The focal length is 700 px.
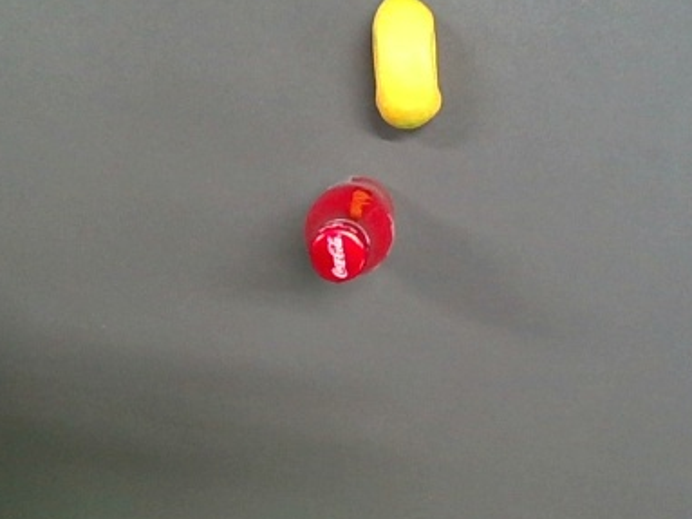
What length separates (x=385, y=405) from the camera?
53.3 centimetres

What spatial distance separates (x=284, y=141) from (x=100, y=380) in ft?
0.77

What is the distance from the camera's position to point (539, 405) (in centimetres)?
52.8

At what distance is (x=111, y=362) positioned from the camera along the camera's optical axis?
21.13 inches

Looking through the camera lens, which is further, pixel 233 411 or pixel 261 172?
pixel 233 411

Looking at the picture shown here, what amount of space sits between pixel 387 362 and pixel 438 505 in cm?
12.8

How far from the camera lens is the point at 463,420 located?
1.747 ft

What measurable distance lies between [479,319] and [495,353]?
30 millimetres

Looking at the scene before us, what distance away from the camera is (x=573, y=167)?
1.628 ft

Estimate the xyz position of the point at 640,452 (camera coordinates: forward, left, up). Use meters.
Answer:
(0.531, -0.230, -0.151)

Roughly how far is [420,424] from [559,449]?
11.1 centimetres

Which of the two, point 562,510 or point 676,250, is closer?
point 676,250

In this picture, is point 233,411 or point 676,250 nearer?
point 676,250

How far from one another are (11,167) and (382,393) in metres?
0.32

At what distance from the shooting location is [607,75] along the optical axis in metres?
0.48

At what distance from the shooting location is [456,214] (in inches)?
19.90

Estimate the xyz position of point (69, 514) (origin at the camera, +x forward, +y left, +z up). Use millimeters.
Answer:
(561, 230, -212)

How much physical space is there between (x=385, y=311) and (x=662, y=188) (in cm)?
21.5

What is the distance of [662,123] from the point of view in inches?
19.25

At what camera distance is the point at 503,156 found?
0.50m

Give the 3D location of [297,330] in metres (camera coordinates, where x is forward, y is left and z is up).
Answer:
(0.526, 0.037, -0.054)
